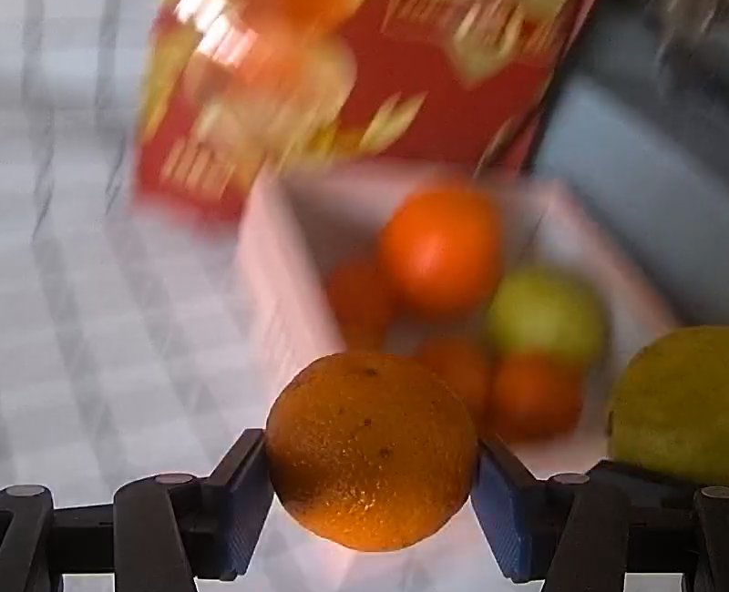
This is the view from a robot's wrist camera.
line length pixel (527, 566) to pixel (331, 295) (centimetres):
23.8
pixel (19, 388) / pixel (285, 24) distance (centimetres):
21.9
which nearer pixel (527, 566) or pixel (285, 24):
pixel (527, 566)
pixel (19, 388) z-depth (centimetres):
27.3
